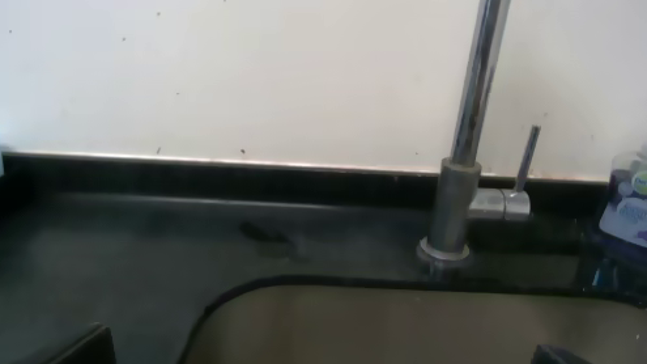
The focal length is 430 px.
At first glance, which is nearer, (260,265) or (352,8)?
(260,265)

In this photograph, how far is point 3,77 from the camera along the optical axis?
1.586 ft

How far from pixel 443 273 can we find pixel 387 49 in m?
0.240

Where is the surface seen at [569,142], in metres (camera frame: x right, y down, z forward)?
(0.289, -0.046, 0.506)

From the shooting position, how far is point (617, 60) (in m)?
0.472

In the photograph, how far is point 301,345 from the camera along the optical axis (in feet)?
1.346

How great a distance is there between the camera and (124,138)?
0.508 metres

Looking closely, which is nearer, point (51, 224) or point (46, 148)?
point (51, 224)

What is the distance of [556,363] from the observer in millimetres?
85

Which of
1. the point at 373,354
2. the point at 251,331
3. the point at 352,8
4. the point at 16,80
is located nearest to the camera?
the point at 251,331

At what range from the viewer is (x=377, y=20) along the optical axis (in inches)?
17.88

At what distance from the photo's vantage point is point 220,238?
0.443 metres

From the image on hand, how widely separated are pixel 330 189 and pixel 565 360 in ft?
1.406

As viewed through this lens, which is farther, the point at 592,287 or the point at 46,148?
the point at 46,148

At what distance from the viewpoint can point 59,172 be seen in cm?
50.5

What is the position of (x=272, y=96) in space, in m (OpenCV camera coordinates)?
(-0.057, -0.095, 0.486)

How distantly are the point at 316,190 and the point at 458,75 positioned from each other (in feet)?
0.664

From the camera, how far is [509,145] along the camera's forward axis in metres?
0.509

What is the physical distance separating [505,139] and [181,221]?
38.4 centimetres

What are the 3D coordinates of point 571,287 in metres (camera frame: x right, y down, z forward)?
(0.233, 0.099, 0.395)

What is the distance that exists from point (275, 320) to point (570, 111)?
1.314ft

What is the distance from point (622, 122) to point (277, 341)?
0.457 meters

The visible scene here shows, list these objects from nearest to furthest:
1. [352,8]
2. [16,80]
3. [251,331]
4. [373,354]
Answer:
[251,331] < [373,354] < [352,8] < [16,80]
